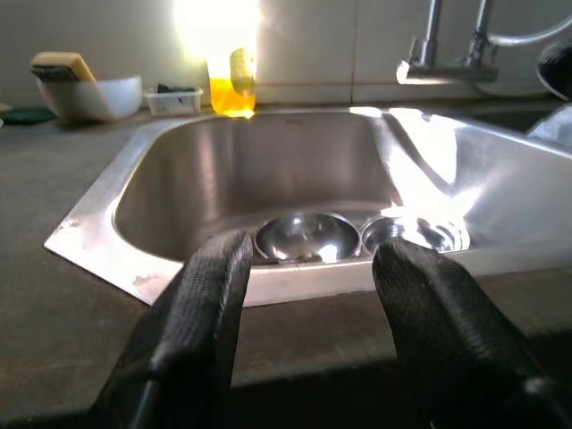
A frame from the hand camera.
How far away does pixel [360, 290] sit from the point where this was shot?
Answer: roughly 15 centimeters
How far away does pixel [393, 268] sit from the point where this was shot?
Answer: roughly 9 centimeters
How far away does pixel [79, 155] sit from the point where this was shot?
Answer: roughly 36 centimeters
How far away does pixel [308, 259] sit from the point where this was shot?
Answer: roughly 52 centimeters
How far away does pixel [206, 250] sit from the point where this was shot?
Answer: roughly 9 centimeters
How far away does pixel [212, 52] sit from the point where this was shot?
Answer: roughly 55 centimeters
